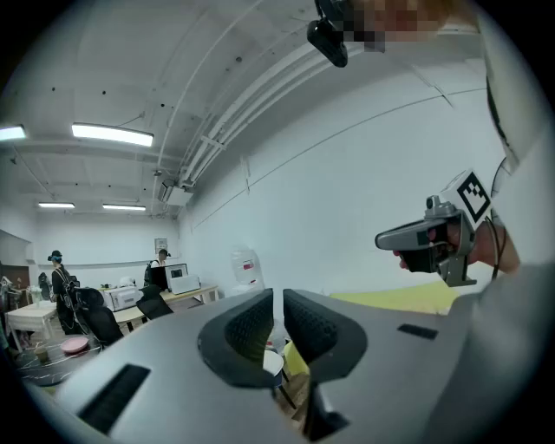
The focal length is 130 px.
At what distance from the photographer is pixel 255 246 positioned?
1730 millimetres

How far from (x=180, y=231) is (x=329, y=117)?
5530mm

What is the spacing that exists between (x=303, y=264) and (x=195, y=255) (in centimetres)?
326.7

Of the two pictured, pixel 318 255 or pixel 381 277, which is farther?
pixel 318 255

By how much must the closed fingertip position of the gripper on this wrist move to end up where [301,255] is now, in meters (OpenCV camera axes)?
(0.238, 0.283, 1.201)

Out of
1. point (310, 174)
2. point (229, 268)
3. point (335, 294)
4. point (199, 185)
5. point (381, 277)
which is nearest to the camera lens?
point (381, 277)

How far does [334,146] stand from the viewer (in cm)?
111.7

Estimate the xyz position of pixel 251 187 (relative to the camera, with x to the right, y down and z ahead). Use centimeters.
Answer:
(-36.0, -49.6, 180.8)

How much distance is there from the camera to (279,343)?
1.16 meters

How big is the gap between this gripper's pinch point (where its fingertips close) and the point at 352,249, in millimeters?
1116

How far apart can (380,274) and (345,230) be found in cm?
47.3

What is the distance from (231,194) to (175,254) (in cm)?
436.9

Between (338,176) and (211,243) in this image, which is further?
(211,243)

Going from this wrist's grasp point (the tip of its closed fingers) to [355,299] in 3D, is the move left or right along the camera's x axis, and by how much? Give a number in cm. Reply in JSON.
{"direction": "right", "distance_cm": 61.2}

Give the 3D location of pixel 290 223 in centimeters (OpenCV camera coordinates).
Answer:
(14.6, 0.7, 140.1)

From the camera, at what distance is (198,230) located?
3109 mm

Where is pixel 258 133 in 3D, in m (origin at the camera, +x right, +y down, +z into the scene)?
(-0.285, -1.385, 1.787)

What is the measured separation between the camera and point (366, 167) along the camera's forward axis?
0.95 meters

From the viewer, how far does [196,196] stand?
10.743 feet

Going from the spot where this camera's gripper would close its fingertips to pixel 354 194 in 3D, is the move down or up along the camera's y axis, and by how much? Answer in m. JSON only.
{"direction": "up", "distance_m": 0.294}

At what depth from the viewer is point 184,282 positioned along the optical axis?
1.88 m

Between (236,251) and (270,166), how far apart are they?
115.5 cm

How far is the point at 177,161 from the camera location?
8.087ft

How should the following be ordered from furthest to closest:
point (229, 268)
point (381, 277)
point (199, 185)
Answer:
point (199, 185)
point (229, 268)
point (381, 277)

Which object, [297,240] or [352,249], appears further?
[297,240]

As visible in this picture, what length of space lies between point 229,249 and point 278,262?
1.05 m

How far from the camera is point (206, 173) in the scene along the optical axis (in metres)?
2.90
